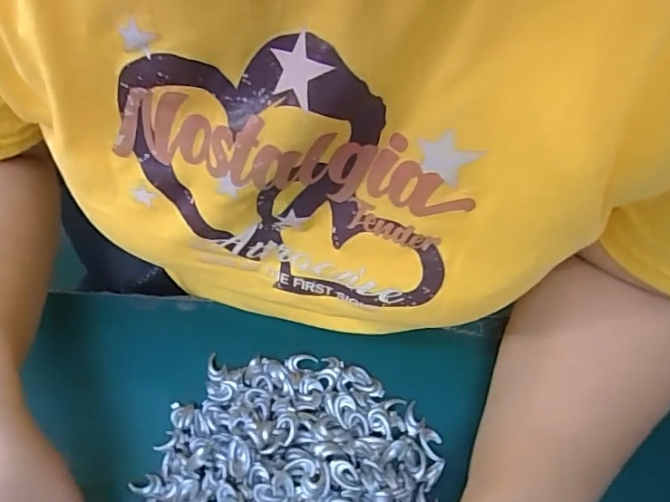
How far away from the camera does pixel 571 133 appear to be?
0.160 meters

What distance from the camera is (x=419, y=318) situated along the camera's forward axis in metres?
0.253

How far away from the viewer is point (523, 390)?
0.861 ft

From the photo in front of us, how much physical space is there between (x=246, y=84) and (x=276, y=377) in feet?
0.604

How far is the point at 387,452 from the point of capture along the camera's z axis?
290 millimetres

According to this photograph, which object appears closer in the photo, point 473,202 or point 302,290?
point 473,202

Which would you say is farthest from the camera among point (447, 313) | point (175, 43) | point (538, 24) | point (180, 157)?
point (447, 313)

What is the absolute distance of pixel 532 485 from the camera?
237mm

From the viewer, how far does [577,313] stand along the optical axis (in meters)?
0.265

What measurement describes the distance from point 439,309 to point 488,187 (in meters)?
0.076

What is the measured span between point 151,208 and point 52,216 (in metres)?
0.127

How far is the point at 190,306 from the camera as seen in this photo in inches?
13.56

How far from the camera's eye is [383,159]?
0.199 meters

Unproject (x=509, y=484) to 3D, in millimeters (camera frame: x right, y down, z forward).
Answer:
(82, 110, 238)

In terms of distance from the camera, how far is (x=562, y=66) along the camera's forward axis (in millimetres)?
150

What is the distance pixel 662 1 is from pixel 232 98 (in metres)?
0.135

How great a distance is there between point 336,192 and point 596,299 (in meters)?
0.148

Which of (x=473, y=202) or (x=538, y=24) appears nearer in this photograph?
(x=538, y=24)

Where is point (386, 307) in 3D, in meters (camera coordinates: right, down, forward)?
(0.024, 0.027, 0.245)

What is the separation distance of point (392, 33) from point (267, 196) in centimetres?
8.4

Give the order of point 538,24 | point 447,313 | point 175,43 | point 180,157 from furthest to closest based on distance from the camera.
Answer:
point 447,313 → point 180,157 → point 175,43 → point 538,24

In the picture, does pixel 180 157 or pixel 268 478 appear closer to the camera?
pixel 180 157

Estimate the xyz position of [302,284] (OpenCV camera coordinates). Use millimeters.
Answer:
(-16, 17, 254)
